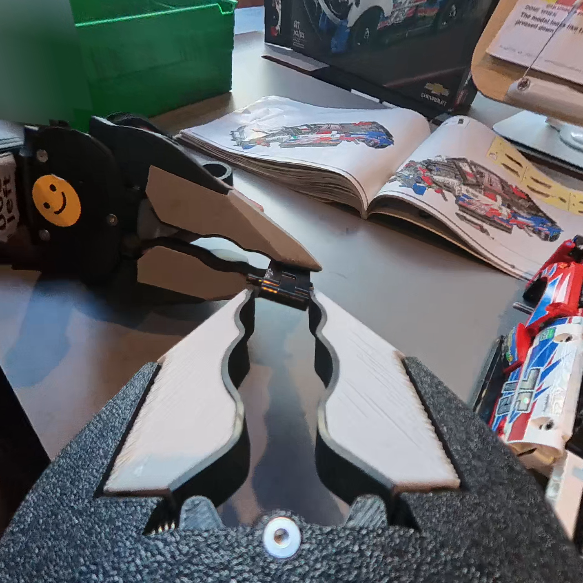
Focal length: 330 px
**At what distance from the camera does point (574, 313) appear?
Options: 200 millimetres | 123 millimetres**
200 millimetres

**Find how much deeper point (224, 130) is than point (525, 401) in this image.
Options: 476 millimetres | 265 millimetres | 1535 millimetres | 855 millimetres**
265 millimetres

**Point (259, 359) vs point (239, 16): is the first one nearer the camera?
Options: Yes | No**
Yes

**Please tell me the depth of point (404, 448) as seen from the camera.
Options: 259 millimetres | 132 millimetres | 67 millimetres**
67 millimetres

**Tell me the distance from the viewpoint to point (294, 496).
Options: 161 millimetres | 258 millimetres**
161 millimetres

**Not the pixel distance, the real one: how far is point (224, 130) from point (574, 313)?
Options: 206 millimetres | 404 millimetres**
404 millimetres

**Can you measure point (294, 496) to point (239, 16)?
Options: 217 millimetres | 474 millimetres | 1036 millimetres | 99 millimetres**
1036 millimetres

